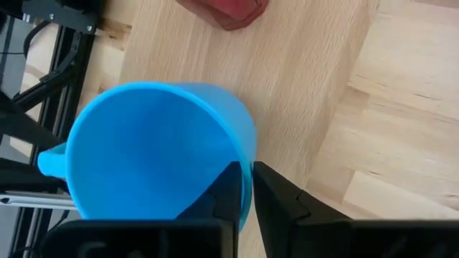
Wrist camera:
If this image were projected onto a see-through screen, is the blue mug on the left or right for viewers on the projector's side? Answer in JSON. Answer: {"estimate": "left"}
With x set to the blue mug's center column, would img[:, :x] contain the tall dark red ribbed tumbler's center? Answer in JSON. Answer: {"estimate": "no"}
Which direction, left or right, in the image should the handle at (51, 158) be carried to place it onto the tall dark red ribbed tumbler? Answer in JSON. Answer: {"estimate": "right"}
In a coordinate system for this image where y increases upward, would the blue mug get a lower y value than the tall dark red ribbed tumbler? Answer in JSON. Answer: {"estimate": "yes"}
If this photo were rotated 90 degrees clockwise, would the handle end up nearer the bottom or top? Answer in JSON. Answer: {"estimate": "top"}
